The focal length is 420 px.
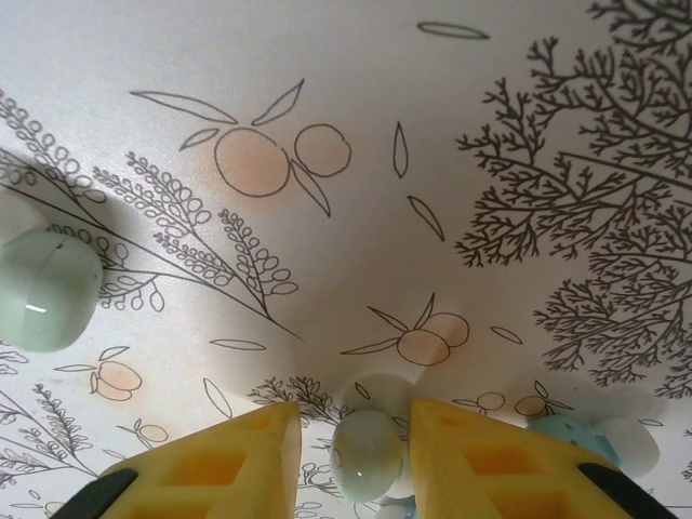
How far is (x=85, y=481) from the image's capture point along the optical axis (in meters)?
0.116

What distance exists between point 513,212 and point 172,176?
54 mm

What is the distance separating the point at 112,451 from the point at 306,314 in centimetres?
7.1

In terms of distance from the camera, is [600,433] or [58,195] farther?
[600,433]

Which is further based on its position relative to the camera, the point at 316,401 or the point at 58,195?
the point at 316,401

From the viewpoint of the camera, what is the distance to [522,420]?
0.095 m

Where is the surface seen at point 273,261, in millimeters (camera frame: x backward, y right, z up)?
(-73, -13, 0)

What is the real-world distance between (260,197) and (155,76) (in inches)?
0.86

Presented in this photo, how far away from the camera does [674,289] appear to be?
0.074 m

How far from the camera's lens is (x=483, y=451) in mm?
71

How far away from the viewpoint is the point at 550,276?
73mm

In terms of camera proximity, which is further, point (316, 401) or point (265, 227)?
point (316, 401)

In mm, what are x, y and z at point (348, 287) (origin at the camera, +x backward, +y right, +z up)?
(-76, 0, -5)

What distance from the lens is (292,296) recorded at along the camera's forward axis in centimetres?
7.8

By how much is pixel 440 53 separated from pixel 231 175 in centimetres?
3.5

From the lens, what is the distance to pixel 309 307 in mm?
79

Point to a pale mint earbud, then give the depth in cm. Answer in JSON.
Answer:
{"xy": [368, 454], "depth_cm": 8.5}

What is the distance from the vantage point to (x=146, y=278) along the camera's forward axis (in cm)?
7.7
